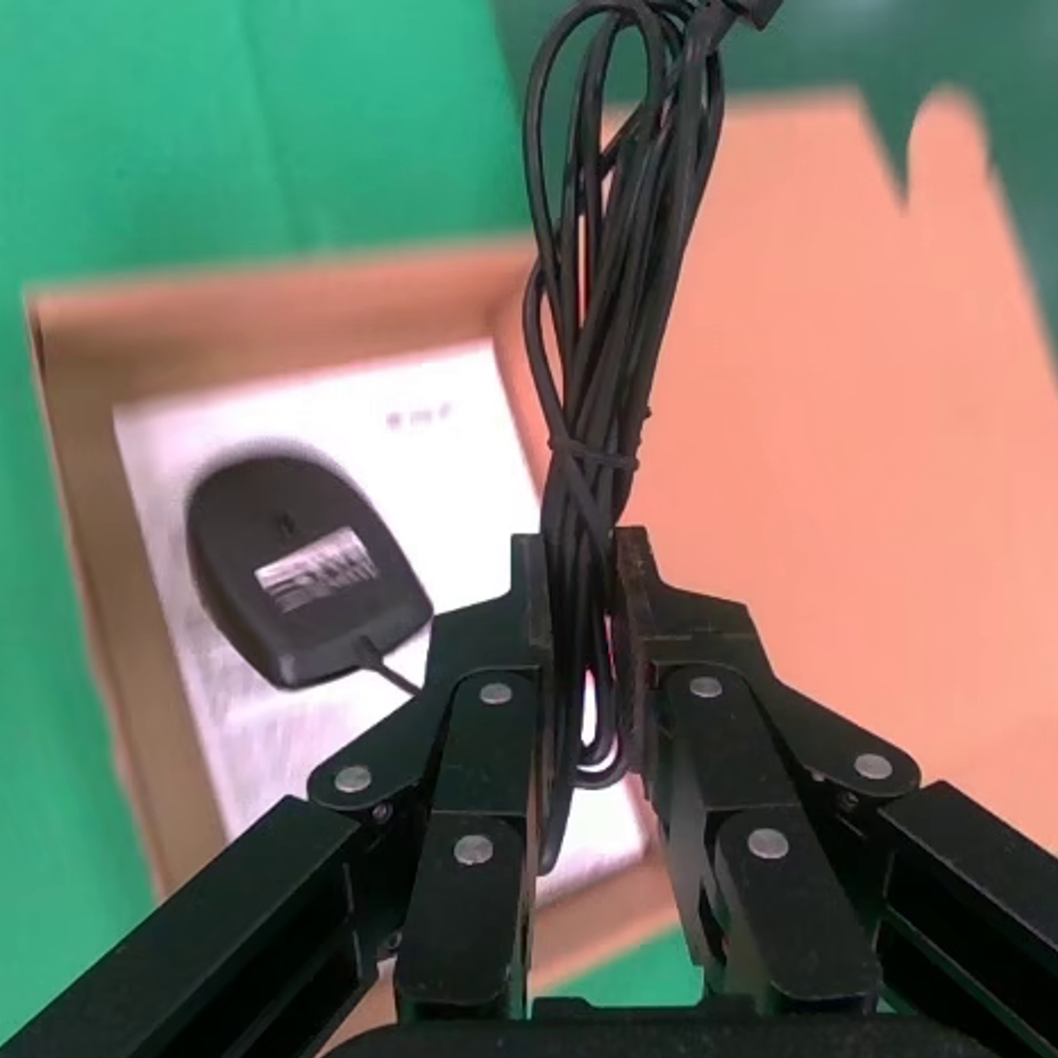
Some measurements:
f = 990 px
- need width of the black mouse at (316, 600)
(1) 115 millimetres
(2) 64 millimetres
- 2
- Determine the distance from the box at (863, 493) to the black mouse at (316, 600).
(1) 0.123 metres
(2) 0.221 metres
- 2
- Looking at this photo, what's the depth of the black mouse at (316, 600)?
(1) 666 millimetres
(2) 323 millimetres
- 2
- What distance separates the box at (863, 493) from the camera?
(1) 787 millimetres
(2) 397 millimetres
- 2
